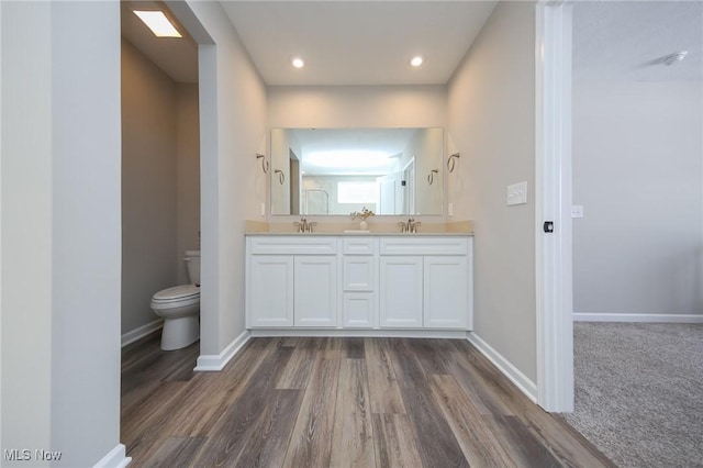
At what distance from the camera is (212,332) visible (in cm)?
177

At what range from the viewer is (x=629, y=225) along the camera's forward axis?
274 cm

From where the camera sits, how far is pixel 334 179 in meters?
2.87

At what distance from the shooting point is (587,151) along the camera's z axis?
274cm

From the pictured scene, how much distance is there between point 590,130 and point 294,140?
2940 millimetres

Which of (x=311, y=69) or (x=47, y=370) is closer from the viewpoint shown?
(x=47, y=370)

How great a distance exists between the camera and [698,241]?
8.85ft

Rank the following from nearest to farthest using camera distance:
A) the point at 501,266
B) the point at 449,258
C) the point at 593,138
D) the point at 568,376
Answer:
the point at 568,376
the point at 501,266
the point at 449,258
the point at 593,138

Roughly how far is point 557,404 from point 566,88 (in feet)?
4.96

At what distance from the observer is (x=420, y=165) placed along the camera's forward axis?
2818mm

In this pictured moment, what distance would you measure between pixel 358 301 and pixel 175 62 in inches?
105

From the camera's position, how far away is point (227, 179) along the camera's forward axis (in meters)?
1.91

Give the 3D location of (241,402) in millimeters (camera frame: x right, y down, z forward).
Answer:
(-559, 854, 1400)

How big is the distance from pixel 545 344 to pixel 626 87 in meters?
2.95

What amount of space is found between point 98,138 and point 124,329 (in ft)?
6.13

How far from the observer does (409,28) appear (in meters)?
1.99

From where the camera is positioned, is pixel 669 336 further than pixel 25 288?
Yes

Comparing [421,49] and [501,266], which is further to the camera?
[421,49]

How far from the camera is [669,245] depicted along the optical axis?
2.71m

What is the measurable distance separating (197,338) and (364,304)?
137 centimetres

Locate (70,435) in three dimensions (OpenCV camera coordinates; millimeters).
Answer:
(-833, 599, 821)

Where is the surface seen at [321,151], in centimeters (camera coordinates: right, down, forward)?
(-31, -86, 286)

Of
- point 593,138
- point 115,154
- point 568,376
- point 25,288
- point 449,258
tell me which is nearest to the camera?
point 25,288
